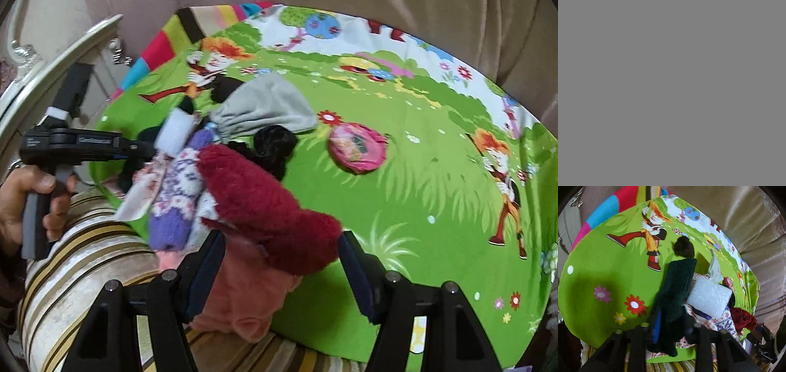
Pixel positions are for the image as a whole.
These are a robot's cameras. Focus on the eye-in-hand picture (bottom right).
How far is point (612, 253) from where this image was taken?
101 mm

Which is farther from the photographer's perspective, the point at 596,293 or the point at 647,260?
the point at 647,260

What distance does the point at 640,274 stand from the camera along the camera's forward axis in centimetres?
13.7

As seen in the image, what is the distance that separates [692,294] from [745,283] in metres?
0.634

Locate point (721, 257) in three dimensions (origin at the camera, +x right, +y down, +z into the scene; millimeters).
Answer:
(248, -133, 360)

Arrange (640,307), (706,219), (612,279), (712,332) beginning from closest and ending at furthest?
(712,332)
(612,279)
(640,307)
(706,219)

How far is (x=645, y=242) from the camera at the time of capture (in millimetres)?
166

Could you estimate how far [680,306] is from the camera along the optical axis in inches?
4.38

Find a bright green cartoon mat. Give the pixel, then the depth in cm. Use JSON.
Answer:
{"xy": [600, 266], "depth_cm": 8.3}

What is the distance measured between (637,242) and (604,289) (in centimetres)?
11.2

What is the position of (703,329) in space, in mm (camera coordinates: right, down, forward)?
(31, 41, 69)

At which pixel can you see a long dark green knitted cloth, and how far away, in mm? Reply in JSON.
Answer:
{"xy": [677, 284], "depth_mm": 131}

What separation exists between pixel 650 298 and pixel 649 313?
2.3 cm

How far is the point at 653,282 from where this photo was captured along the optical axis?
0.479 feet

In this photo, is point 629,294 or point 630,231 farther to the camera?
point 630,231

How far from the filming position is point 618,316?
89 millimetres

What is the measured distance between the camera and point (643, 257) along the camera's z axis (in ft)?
0.499

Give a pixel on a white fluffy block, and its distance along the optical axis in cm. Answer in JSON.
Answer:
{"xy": [709, 296], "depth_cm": 11.8}

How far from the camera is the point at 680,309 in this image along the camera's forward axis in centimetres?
10.8

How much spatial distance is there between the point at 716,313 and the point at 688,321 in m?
0.062
